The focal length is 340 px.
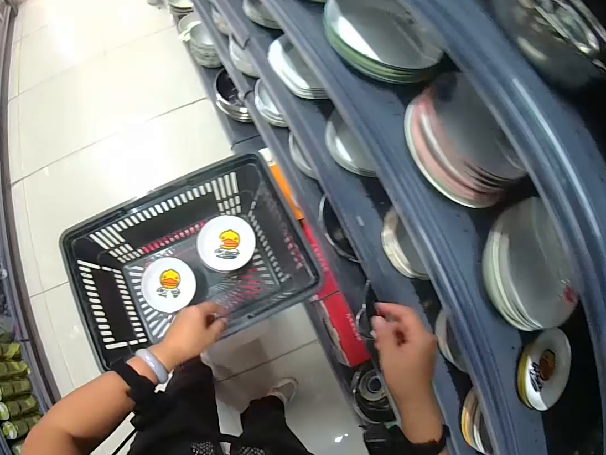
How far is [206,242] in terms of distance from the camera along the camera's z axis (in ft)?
2.463

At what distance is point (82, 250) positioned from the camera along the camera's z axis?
92.2cm

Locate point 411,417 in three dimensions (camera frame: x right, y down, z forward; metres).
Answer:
(0.127, 0.211, 0.324)

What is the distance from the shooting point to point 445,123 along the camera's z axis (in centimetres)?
39.2

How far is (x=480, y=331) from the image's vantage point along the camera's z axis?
436mm

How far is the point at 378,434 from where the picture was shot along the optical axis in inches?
13.84

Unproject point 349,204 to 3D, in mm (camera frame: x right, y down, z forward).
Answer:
(99, -47, 714)

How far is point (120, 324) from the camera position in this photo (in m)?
0.661

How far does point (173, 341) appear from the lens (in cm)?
42.4

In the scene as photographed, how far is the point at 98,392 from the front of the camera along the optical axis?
0.308 metres

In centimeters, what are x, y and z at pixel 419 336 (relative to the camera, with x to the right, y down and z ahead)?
(12.9, 11.8, 34.2)

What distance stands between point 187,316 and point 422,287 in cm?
46.5

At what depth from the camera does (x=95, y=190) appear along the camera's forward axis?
1955 millimetres

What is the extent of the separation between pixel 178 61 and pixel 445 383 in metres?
2.361

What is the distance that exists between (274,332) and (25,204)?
4.420 ft
